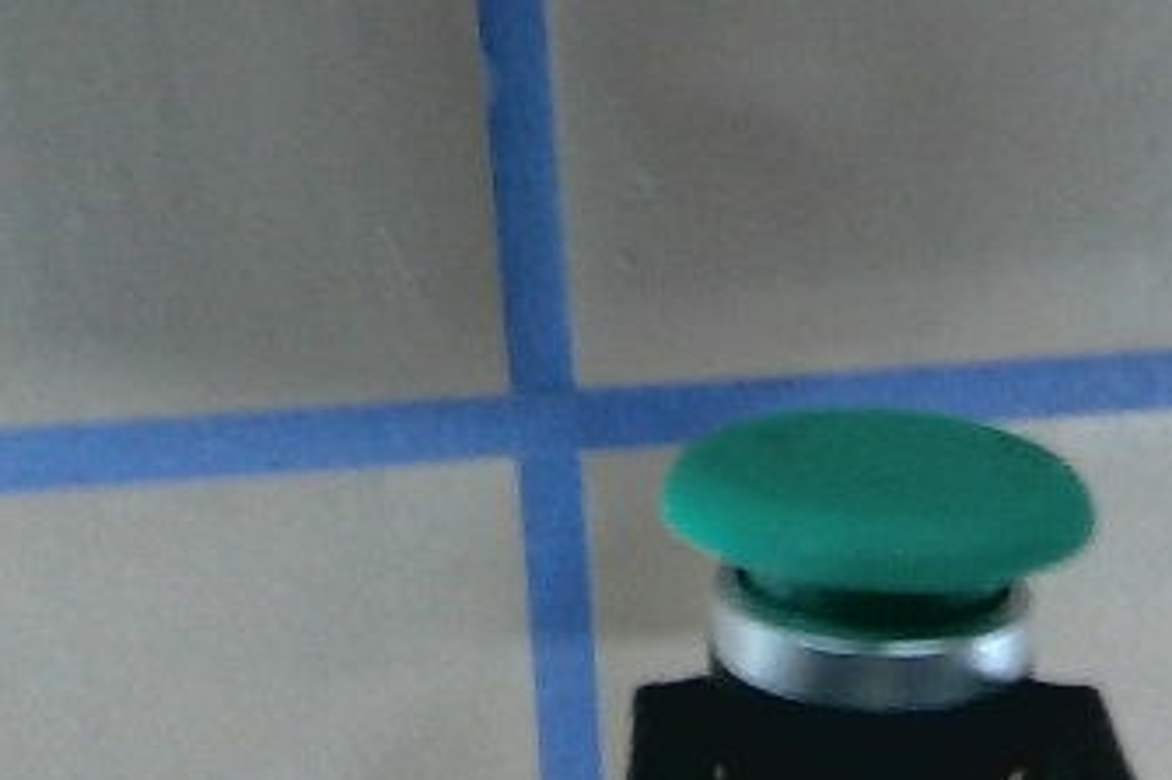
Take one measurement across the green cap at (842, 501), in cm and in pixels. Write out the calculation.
Physical size ≈ 4.3 cm
Endpoints: (666, 498), (1089, 507)
Apparent size = √((1089 − 666)² + (507 − 498)²) = 423 px
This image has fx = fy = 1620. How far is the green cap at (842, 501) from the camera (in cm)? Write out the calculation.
Distance = focal length × physical size ÷ apparent size = 1620 × 4.3 ÷ 423 = 16.5 cm
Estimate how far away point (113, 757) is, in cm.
24.8
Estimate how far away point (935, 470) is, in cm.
16.5
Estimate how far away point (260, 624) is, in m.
0.248
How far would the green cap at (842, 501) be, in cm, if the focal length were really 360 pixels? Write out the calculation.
Distance = focal length × physical size ÷ apparent size = 360 × 4.3 ÷ 423 = 3.7 cm
